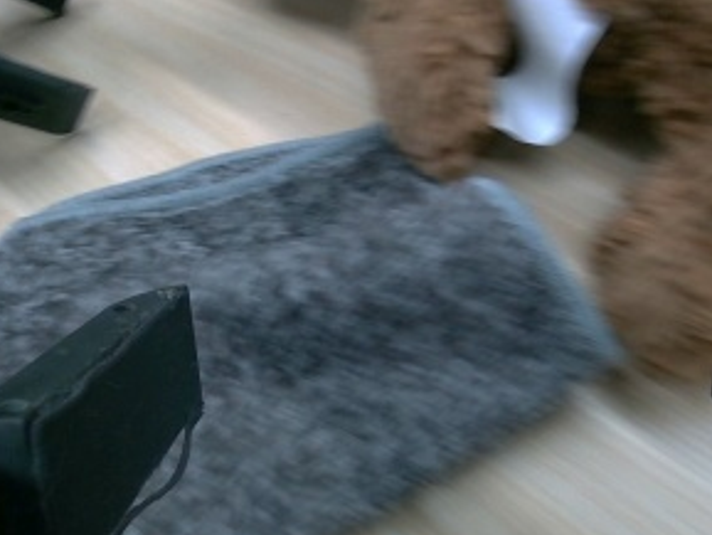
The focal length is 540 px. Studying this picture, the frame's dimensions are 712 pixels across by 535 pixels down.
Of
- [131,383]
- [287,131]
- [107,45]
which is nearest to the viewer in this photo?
[131,383]

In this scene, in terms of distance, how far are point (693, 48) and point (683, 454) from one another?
10.8cm

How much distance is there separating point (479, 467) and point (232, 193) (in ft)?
0.395

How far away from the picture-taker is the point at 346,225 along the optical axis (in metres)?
0.174

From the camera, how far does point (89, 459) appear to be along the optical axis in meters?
0.065

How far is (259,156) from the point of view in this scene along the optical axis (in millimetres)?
196

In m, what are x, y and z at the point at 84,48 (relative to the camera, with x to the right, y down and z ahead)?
(-0.132, -0.108, 0.276)

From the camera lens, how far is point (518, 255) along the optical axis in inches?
5.76

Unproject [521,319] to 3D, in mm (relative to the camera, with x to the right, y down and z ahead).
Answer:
(46, 14, 144)

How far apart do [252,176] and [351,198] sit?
3.7 centimetres

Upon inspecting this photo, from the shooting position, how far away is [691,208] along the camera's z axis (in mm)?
125

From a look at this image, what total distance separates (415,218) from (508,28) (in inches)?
2.59

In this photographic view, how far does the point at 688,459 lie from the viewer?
136mm

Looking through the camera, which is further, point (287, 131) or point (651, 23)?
point (287, 131)

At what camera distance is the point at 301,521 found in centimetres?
14.2

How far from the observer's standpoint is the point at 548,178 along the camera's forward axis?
0.188 m

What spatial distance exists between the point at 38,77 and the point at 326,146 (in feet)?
0.411

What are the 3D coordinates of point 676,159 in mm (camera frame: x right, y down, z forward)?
(86, -29, 135)

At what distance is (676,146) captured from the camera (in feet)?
0.448

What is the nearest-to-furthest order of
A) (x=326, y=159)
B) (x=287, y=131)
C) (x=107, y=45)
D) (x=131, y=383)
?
(x=131, y=383) → (x=326, y=159) → (x=287, y=131) → (x=107, y=45)

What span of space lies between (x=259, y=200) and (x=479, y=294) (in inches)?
3.35

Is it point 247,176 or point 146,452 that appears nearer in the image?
point 146,452

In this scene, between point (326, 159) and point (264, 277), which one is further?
point (326, 159)
